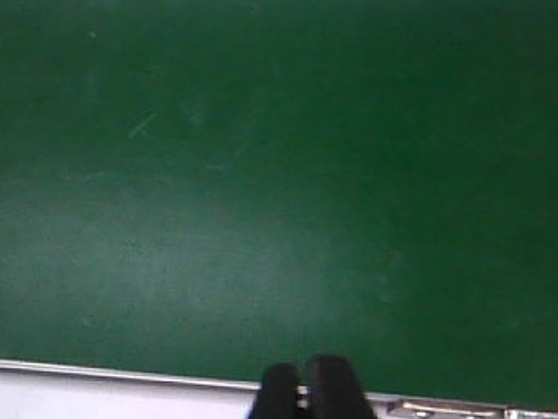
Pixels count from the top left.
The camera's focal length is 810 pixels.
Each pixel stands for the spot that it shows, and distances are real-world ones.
As the crow flies, the spot at (475, 20) to the spot at (18, 382) is 9.1 inches.
Taking depth into account, the spot at (343, 326) and the spot at (315, 82) are 3.4 inches apart.
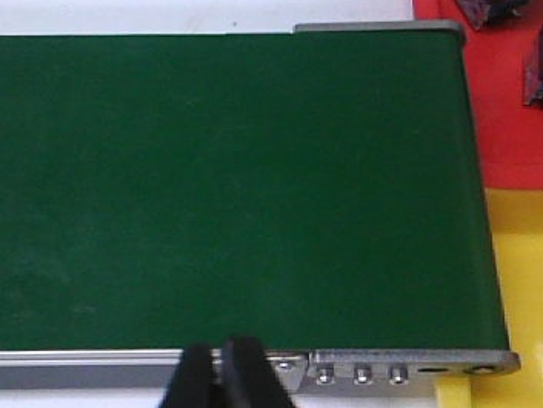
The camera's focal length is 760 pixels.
As the crow flies, the spot at (145, 150) to the spot at (13, 228) is 2.6 inches.
Taking depth into account, the spot at (400, 117) and the spot at (217, 327) are 4.9 inches apart.
